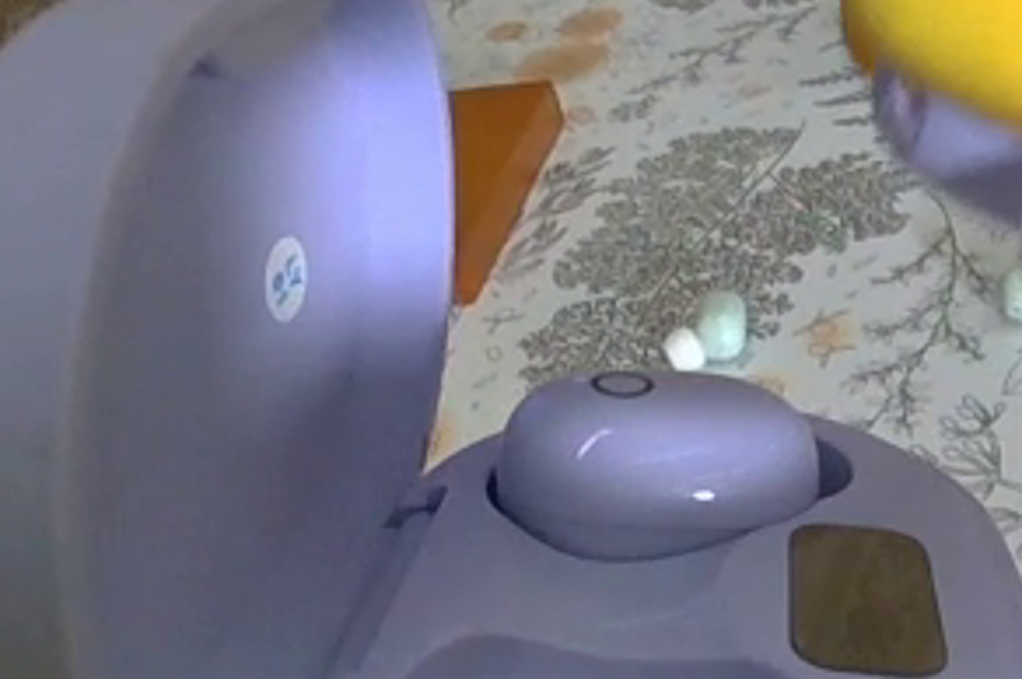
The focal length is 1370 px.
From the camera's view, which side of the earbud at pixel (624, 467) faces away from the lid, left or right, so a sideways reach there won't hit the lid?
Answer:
right
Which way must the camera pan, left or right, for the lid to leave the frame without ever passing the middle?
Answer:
right
